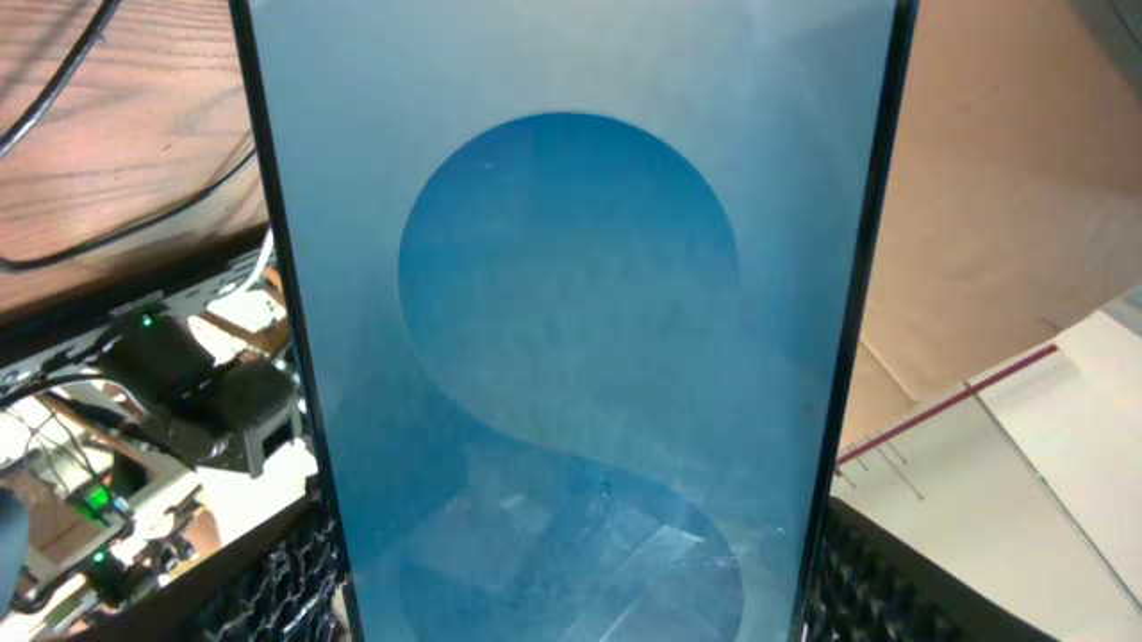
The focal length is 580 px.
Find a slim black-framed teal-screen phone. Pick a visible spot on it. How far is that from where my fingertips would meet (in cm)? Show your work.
Where the fingertips would meet: pixel (569, 527), depth ≈ 9.5 cm
Slim black-framed teal-screen phone: pixel (577, 175), depth ≈ 7.3 cm
Forward = object depth − fingertip depth = 7.3 − 9.5 = -2.2 cm
Right of the fingertips ≈ 0.1 cm
Down from the fingertips ≈ -5.2 cm
Distance = √(forward² + right² + down²) = √((-2.2)² + 0.1² + (-5.2)²) = 5.6 cm
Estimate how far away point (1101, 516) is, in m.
2.339
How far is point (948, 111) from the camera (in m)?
0.727
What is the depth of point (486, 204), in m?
0.074
